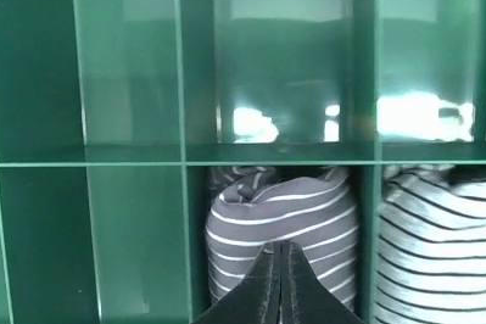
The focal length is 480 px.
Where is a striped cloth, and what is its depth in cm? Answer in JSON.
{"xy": [260, 210], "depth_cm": 15.0}
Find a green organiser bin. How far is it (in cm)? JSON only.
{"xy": [100, 46], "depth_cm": 20.1}
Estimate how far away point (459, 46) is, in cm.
19.9
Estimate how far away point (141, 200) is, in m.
0.21
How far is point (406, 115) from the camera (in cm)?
20.3
